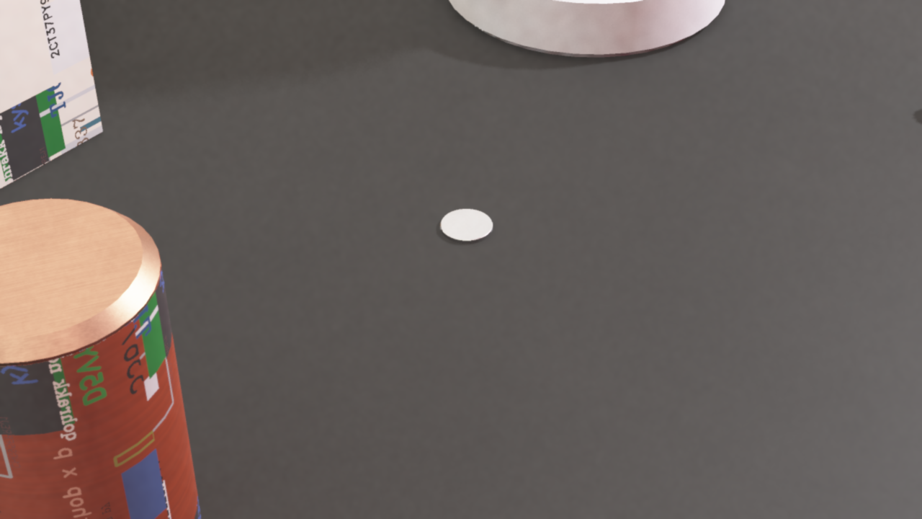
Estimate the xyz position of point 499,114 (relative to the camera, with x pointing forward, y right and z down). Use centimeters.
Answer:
(65.6, 1.7, -6.5)

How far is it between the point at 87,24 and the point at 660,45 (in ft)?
0.924

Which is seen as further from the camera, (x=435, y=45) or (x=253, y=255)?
(x=435, y=45)

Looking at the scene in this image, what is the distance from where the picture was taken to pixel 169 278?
0.563m

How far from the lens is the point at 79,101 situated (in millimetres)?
624

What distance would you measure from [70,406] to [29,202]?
0.064m

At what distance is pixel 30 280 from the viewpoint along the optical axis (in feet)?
1.209

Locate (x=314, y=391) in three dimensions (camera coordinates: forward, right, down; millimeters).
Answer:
(514, -52, 46)

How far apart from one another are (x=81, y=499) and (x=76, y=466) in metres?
0.012

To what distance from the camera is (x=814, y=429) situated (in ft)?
1.639

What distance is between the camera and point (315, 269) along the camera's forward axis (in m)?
0.568

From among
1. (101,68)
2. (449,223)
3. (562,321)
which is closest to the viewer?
(562,321)

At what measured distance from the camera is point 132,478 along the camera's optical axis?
38.9cm

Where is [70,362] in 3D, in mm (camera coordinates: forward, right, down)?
(355, -96, 25)

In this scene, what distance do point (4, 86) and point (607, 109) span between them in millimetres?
261

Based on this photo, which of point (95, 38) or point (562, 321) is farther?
point (95, 38)

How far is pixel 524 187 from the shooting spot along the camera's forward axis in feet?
2.006

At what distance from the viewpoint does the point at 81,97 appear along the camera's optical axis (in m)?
0.625

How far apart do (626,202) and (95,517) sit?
287 mm

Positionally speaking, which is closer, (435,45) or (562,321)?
(562,321)

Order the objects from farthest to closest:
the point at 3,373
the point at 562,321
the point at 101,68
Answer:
the point at 101,68, the point at 562,321, the point at 3,373

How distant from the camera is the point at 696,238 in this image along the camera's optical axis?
584 millimetres

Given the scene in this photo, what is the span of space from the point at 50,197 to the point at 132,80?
95 mm
